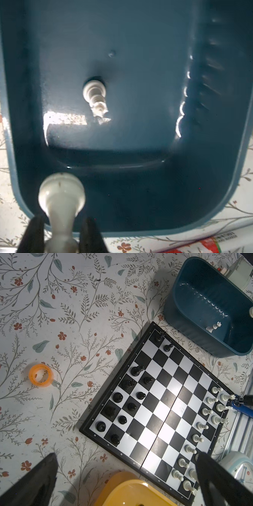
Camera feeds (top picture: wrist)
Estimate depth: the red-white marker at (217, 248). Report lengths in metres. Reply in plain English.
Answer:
The camera sees the red-white marker at (217, 248) at a depth of 0.322 metres.
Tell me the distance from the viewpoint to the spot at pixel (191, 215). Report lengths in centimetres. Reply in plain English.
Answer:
Relative to the camera, the spot at pixel (191, 215) sits at a depth of 22.8 centimetres.
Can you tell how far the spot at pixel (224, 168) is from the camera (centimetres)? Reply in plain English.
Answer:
The spot at pixel (224, 168) appears at a camera distance of 21.8 centimetres.
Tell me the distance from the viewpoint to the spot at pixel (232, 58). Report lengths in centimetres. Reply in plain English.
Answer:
The camera sees the spot at pixel (232, 58) at a depth of 19.6 centimetres.
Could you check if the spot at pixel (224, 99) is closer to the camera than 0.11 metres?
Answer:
nope
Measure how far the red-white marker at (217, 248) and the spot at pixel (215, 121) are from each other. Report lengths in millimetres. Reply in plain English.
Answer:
A string stretched from the red-white marker at (217, 248) to the spot at pixel (215, 121) would measure 161 millimetres.
